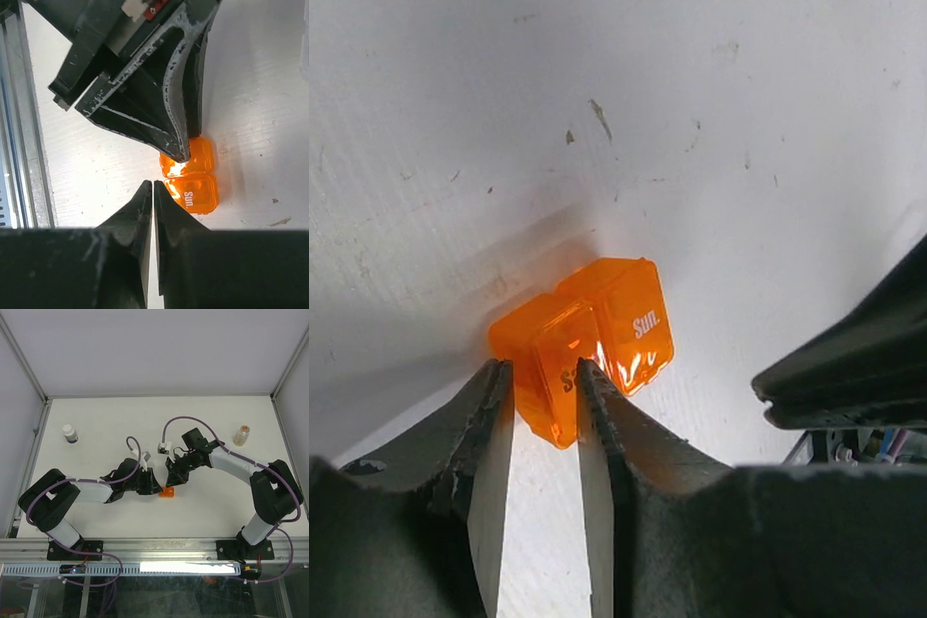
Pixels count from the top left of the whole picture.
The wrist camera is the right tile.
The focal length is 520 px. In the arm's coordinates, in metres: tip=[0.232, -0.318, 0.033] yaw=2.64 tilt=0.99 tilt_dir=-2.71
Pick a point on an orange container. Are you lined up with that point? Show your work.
Orange container: at (602, 334)
Spot straight below the gripper: (543, 369)
Offset right in the image ≈ 0.017 m
Offset up in the image ≈ 0.009 m
Image right, in the arm's axes = (cos(yaw), sin(yaw)) = (cos(2.64), sin(2.64)) = (-0.877, 0.481)
Image up, in the arm's axes = (-sin(yaw), cos(yaw)) = (-0.481, -0.877)
Move = offset right * image right + offset up * image up = 0.017 * (-0.877, 0.481) + 0.009 * (-0.481, -0.877) = (-0.019, 0.000) m
New position = tip + move = (0.232, -0.318) + (-0.019, 0.000) = (0.213, -0.318) m
Distance to move = sqrt((-0.019)^2 + 0.000^2) = 0.019 m
Lined up (within 0.02 m)? 0.019 < 0.02, so yes
